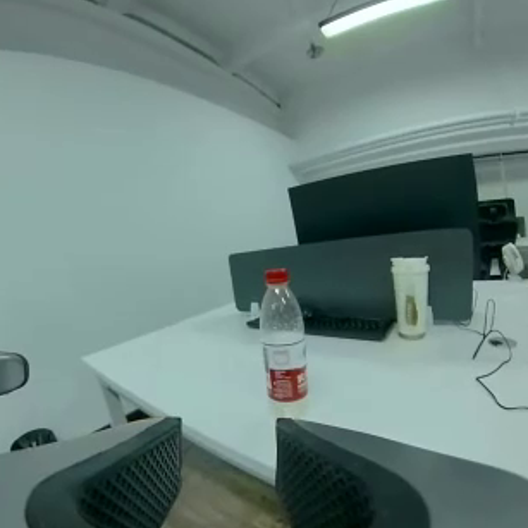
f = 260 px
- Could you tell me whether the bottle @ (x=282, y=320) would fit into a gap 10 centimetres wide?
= yes
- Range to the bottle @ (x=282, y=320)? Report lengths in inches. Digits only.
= 14.0
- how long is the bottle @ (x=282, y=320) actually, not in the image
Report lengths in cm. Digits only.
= 19.6
